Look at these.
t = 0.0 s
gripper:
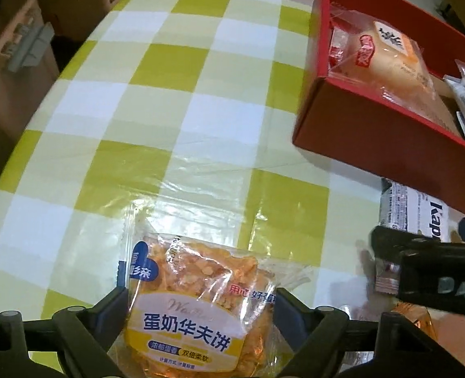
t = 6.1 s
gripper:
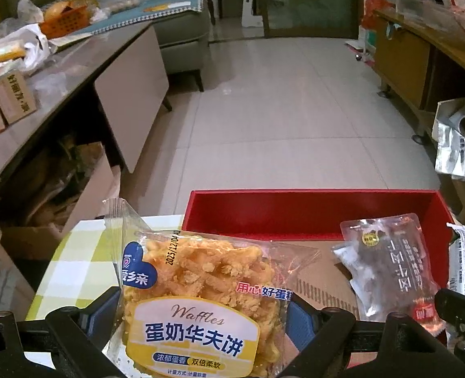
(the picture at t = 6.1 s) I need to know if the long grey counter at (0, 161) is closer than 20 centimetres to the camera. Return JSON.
{"result": false}

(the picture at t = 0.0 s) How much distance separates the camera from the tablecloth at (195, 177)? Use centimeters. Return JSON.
{"result_cm": 19.8}

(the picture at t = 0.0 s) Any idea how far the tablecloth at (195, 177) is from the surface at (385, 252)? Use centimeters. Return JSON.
{"result_cm": 12.7}

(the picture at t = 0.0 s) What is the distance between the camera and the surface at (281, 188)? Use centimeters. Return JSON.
{"result_cm": 20.1}

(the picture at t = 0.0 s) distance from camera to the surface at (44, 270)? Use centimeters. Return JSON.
{"result_cm": 16.4}

